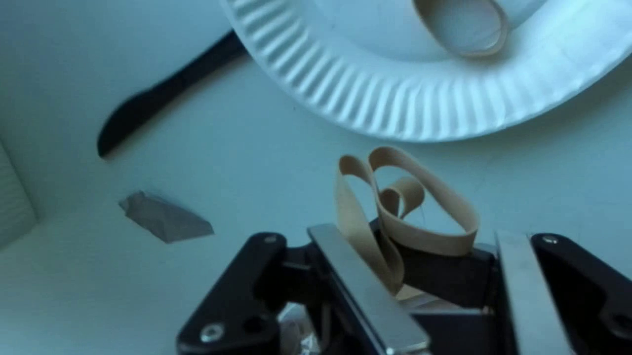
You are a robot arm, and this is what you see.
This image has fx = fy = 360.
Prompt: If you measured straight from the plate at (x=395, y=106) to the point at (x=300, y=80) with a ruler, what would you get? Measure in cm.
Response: 5.4 cm.

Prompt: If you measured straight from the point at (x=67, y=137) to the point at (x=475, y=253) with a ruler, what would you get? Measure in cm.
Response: 28.9 cm.

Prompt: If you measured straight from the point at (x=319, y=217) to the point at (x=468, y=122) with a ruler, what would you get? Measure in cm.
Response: 11.6 cm.

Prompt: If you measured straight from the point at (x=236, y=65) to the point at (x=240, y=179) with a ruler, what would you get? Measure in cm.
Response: 7.8 cm.

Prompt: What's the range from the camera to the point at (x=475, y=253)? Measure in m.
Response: 0.121 m.

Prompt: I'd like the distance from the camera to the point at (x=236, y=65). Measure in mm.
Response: 223 mm.

